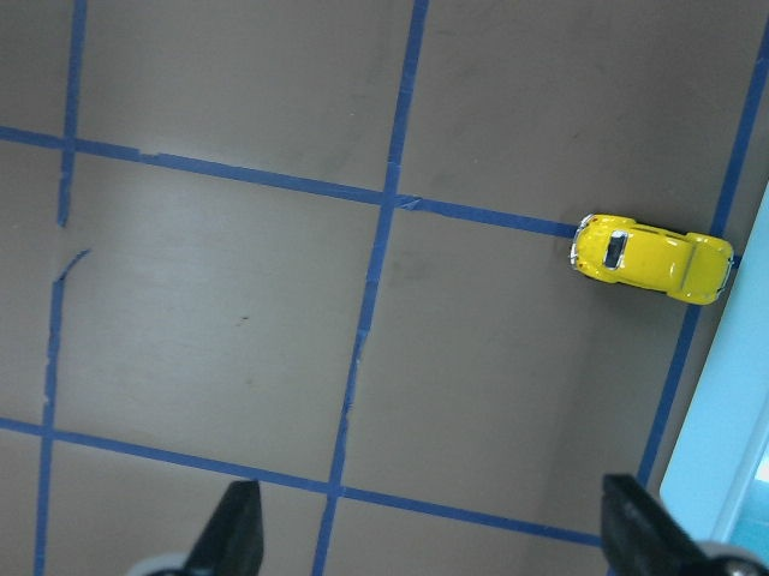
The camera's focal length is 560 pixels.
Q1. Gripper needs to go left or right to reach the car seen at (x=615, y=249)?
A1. right

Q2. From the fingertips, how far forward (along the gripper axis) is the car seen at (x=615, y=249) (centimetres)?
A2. 22.7 cm

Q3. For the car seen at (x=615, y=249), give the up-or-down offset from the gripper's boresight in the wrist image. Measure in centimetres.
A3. up: 6.0 cm

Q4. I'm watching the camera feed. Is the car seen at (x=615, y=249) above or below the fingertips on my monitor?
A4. above

